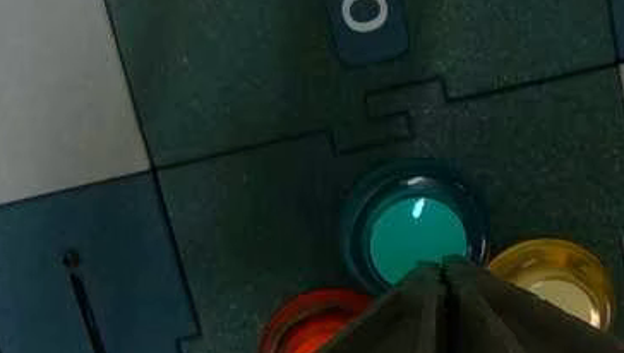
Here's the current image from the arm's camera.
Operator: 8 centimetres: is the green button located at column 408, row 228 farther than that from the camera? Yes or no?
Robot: yes
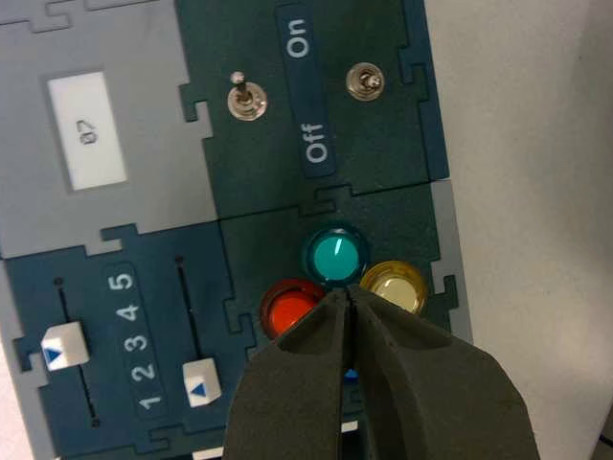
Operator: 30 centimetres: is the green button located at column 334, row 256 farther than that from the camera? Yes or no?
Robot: no
